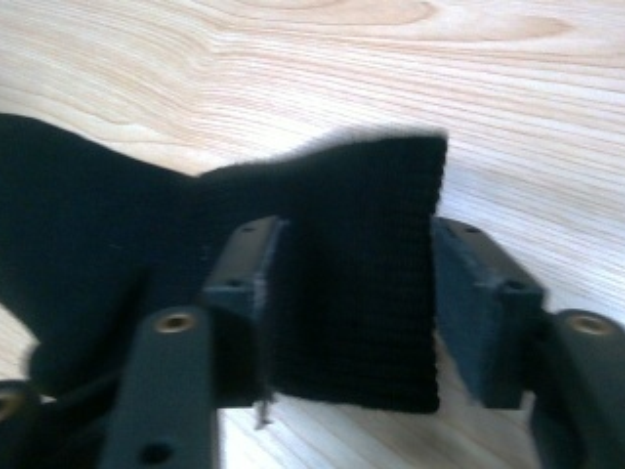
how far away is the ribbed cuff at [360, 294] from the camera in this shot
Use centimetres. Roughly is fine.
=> around 11cm
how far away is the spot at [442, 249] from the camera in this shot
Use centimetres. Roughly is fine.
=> around 9cm
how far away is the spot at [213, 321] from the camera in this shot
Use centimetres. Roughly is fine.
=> around 7cm
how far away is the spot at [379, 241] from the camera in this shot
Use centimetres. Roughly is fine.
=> around 11cm
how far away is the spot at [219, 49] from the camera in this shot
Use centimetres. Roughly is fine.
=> around 20cm
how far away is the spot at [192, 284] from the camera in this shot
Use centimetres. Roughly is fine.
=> around 14cm
